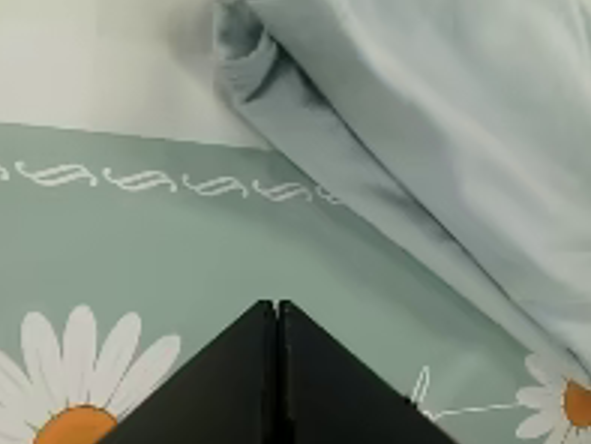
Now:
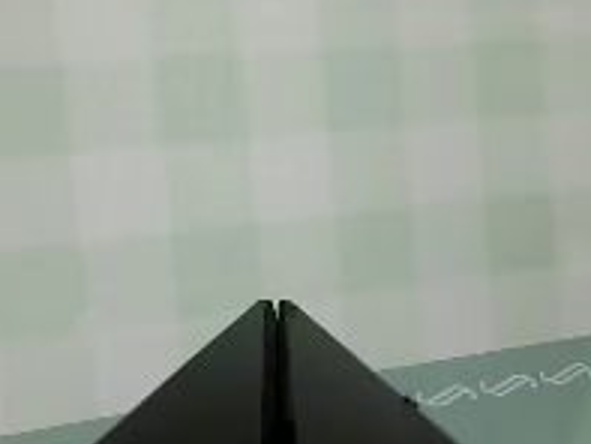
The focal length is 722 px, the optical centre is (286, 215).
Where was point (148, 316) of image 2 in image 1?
[56, 17]
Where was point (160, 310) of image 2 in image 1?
[70, 15]
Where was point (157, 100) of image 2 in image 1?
out of view
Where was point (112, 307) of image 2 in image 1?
out of view
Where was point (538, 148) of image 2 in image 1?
out of view
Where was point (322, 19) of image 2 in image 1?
out of view
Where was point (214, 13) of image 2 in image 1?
out of view
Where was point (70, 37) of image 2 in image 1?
out of view
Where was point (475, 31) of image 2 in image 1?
out of view
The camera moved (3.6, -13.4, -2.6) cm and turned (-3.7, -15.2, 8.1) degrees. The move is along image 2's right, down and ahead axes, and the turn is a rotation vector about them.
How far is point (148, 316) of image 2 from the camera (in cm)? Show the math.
In image 1: (56, 17)
Lens distortion: small
With the camera's turn undone = (56, 17) rotated by (3.7, 15.2, -8.1) degrees = (225, -2)
Shift in y = -2 − 316 = -318 px
Pixels from centre = -2 − 215 = -217 px
Depth = (focal length × move down − pixels from centre × move ahead) / shift = (722 × (-13.4) − (-217) × (-2.6)) / (-318) = (-9674.8 − 564.2) / (-318) = -10239 / (-318) = 32.2 cm
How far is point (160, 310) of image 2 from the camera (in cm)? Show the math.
In image 1: (70, 15)
Lens distortion: small
With the camera's turn undone = (70, 15) rotated by (3.7, 15.2, -8.1) degrees = (237, -7)
Shift in y = -7 − 310 = -317 px
Pixels from centre = -7 − 215 = -222 px
Depth = (focal length × move down − pixels from centre × move ahead) / shift = (722 × (-13.4) − (-222) × (-2.6)) / (-317) = (-9674.8 − 577.2) / (-317) = -10252 / (-317) = 32.3 cm
